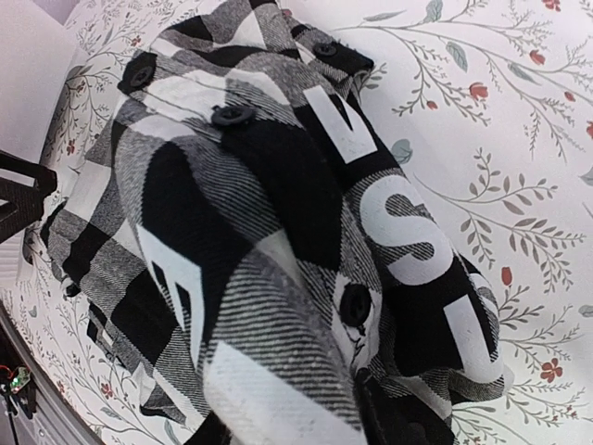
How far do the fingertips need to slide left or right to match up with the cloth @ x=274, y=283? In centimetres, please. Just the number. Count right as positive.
-0.6
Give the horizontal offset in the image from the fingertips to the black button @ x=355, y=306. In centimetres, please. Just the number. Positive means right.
+1.4
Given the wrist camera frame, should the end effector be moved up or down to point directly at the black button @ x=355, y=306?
up
